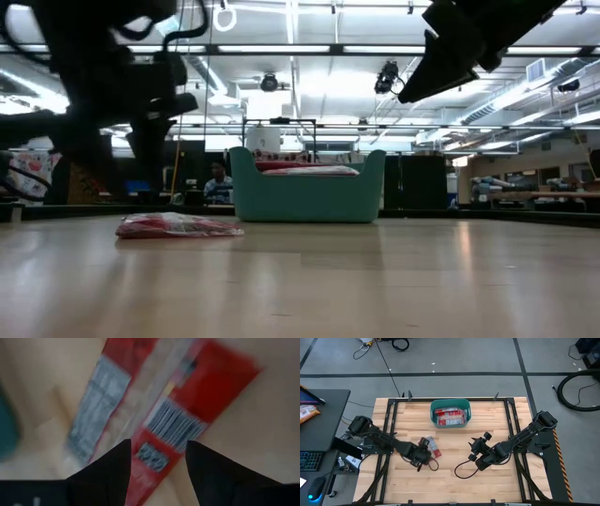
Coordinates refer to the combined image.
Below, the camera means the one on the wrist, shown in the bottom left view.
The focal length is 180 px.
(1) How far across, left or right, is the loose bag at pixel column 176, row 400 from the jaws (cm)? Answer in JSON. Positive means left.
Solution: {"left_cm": -1.1}
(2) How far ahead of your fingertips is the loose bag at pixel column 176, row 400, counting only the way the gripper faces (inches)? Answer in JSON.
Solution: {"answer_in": 0.8}
